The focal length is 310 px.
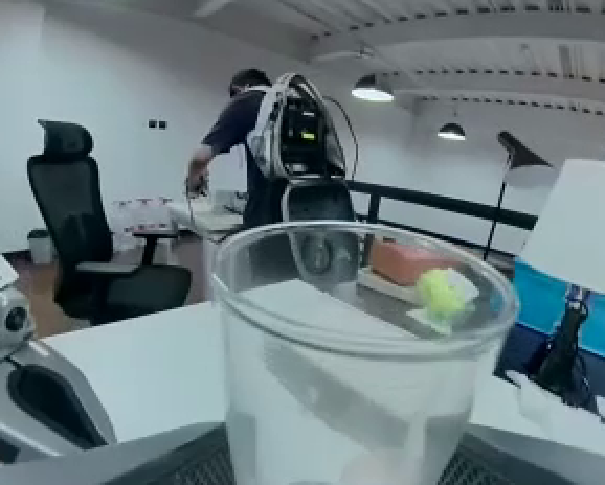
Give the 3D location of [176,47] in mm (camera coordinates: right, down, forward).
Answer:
(-1477, -2276, 3333)

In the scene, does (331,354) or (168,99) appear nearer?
(331,354)

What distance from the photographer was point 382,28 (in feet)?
11.932

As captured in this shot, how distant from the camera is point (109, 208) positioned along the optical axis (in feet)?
10.760

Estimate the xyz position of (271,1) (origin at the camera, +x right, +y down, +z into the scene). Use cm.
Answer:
(-42.1, -287.9, 334.1)

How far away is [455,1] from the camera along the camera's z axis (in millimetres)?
2721

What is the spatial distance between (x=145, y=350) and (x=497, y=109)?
6.096m

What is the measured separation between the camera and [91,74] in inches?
113.41

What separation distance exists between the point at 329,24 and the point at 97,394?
476.9cm

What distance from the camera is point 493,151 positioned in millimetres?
4776

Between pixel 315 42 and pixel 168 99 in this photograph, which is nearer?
pixel 168 99

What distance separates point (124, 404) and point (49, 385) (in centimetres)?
17.5

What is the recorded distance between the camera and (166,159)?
142.93 inches

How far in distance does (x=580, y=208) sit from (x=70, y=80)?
13.219 feet

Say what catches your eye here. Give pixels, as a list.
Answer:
- clear plastic cup (344, 414)

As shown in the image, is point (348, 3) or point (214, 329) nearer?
point (214, 329)

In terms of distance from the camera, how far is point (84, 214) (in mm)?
1333

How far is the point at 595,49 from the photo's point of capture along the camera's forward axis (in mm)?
2445
